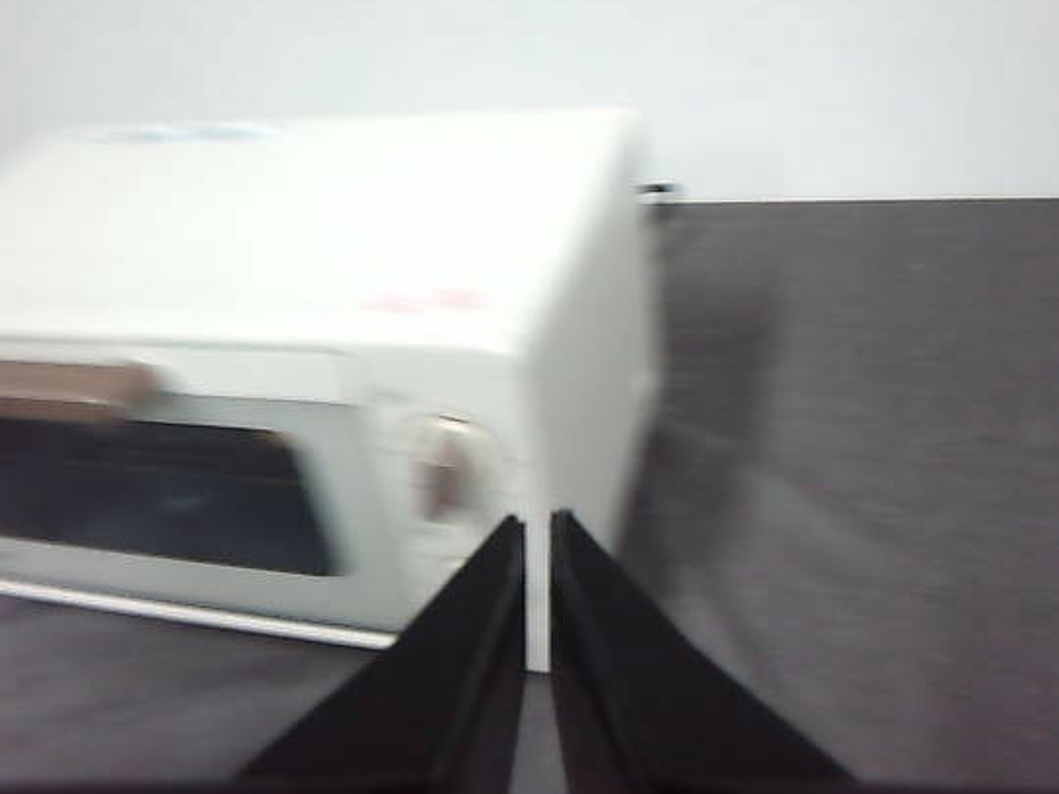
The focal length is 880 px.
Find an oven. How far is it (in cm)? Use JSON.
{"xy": [283, 373], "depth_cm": 31.6}
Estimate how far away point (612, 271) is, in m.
0.393
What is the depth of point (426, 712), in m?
0.074
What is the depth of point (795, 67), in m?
0.677
